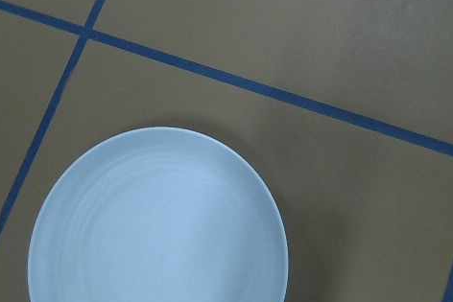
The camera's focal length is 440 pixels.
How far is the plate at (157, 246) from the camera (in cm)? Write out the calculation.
Actual size ≈ 22.8 cm
Edge pixels: (30, 244), (286, 244)
Size in the image = 286 - 30 = 256 px
Depth = focal length * actual size / size in the image = 440 * 22.8 / 256 = 39.2 cm
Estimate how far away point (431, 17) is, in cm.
40.6
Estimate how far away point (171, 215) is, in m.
0.402
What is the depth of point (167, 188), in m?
0.406
